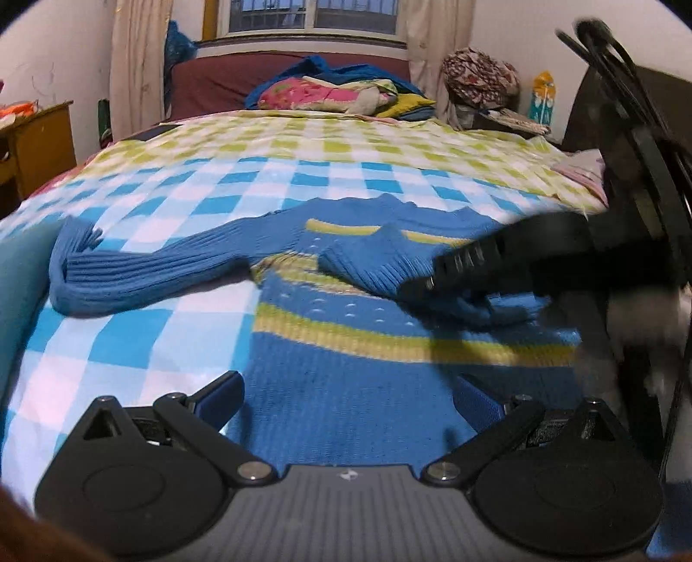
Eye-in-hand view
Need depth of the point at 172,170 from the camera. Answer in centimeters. 48.4 centimeters
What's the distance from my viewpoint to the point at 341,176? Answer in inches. 19.2 inches
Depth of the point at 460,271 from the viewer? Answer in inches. 6.2 inches
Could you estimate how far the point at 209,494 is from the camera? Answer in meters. 0.049 meters
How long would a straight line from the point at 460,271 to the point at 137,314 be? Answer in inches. 8.7 inches
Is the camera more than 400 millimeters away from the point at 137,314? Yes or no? No
